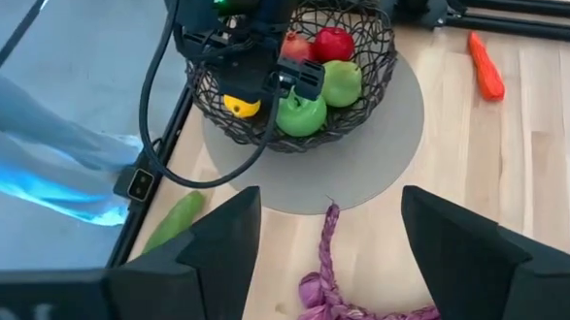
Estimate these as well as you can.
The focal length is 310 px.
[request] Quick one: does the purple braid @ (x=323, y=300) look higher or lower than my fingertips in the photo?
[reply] Lower.
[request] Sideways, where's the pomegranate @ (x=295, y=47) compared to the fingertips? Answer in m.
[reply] 0.021m left.
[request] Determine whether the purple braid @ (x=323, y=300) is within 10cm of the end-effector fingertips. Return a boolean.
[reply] False
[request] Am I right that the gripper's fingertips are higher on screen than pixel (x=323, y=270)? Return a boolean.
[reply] True.
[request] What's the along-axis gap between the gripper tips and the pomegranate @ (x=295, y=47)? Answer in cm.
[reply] Approx. 41.5cm.
